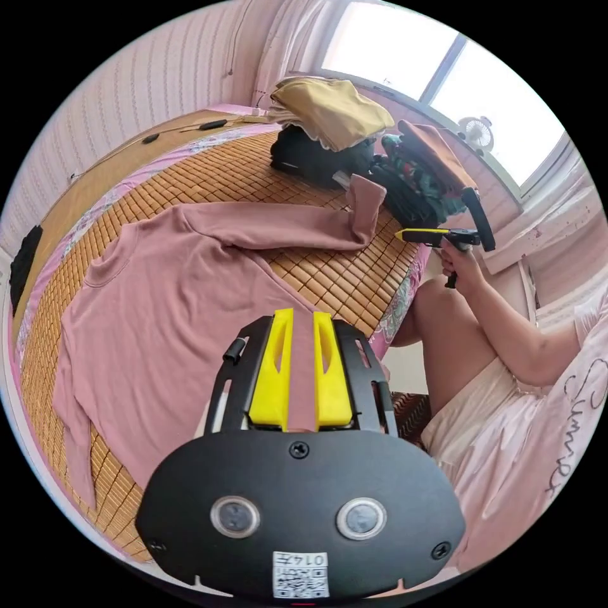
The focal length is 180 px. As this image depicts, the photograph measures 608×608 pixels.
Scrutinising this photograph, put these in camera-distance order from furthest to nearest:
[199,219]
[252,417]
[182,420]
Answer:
1. [199,219]
2. [182,420]
3. [252,417]

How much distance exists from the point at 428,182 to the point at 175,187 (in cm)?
79.4

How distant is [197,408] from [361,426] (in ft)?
1.024

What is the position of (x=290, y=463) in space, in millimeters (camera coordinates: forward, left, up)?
(42, 5, -46)

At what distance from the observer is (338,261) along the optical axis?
41.1 cm

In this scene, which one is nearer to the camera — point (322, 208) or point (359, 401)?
point (359, 401)

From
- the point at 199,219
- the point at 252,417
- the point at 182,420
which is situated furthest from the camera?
the point at 199,219

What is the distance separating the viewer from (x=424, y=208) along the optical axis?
449 millimetres

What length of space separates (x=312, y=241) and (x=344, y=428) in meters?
0.400

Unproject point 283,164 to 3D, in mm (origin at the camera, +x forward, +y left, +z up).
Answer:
(476, 75, 486)

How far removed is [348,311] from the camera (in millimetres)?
371

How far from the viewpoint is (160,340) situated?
269 mm

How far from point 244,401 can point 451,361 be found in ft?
1.659

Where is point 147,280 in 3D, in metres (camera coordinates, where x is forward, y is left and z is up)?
(0.296, 0.347, 0.066)

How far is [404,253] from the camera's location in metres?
0.480

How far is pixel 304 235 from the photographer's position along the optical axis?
1.323 ft

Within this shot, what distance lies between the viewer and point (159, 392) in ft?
0.780

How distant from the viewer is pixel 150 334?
0.267 metres

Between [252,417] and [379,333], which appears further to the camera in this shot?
[379,333]

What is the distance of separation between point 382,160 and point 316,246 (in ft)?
1.543

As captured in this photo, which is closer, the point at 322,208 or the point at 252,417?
the point at 252,417

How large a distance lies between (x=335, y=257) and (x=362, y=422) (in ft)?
1.297

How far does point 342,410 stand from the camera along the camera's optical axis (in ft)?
0.209
